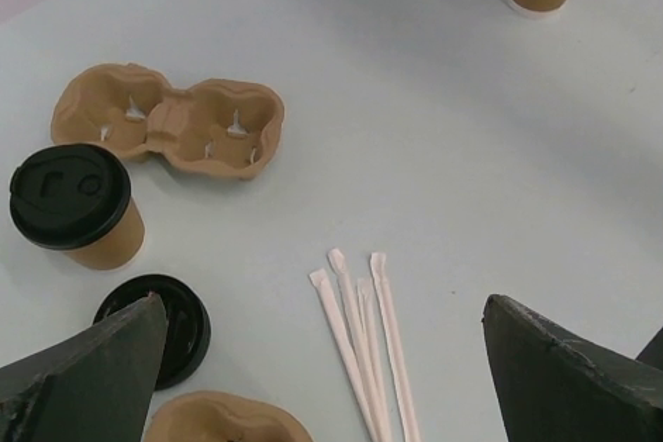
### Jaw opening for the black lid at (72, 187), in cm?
Looks like 8.3 cm.

